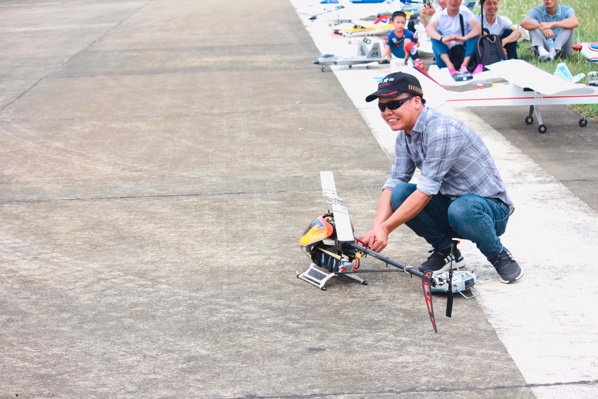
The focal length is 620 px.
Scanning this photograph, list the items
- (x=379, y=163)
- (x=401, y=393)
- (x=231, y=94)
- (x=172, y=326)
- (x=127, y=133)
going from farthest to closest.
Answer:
(x=231, y=94), (x=127, y=133), (x=379, y=163), (x=172, y=326), (x=401, y=393)

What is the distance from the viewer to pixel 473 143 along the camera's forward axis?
371 centimetres

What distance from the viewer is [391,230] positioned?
3.64 meters

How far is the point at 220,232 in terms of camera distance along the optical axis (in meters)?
4.94

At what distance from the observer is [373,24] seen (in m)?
15.7

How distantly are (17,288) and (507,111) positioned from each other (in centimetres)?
655

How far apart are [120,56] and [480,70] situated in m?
7.74

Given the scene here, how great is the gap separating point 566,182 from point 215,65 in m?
7.87

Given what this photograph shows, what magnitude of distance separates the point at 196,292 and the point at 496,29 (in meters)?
7.75

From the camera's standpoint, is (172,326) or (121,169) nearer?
(172,326)

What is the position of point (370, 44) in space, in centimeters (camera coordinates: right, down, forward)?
(142, -307, 1231)

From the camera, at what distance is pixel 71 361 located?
3.24 m

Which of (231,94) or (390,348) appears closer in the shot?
(390,348)

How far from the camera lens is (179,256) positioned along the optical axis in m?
4.52

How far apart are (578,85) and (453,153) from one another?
4242 millimetres

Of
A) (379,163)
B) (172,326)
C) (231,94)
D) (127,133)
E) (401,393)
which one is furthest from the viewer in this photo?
(231,94)

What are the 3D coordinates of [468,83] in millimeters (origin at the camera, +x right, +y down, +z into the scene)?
(2386, -1630, 8727)

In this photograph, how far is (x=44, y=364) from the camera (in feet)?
10.6

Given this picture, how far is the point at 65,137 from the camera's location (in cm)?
766

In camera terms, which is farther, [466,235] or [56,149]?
[56,149]

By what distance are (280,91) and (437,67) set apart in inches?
103

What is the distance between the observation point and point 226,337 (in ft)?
11.3

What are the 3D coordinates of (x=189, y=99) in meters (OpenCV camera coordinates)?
(-1.68, -1.53, 9.49)
